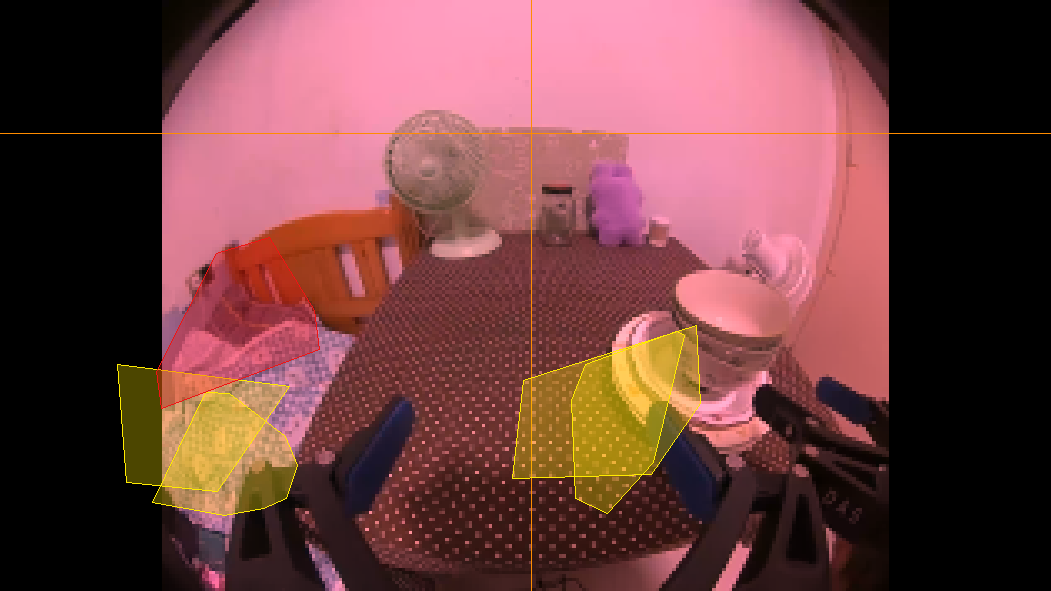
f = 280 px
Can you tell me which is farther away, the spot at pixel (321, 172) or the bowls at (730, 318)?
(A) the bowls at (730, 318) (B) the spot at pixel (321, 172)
B
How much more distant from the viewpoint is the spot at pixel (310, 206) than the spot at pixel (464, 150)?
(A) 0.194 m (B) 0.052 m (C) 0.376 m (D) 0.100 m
A
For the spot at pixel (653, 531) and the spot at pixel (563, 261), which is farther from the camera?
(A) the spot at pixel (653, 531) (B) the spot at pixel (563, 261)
B
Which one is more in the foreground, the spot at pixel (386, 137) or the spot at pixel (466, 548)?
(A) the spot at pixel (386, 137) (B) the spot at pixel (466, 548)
B
